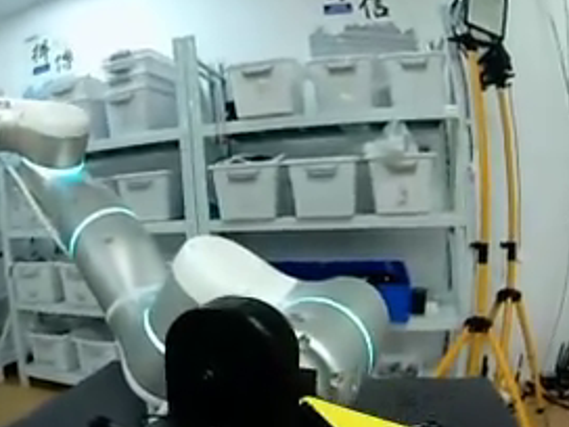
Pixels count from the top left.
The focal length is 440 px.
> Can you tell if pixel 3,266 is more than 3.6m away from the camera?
No.
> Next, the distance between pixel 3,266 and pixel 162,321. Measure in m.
2.43m.
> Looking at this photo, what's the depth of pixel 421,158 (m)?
1.63m.
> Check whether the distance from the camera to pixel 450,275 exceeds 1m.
Yes.
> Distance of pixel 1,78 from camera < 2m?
No.
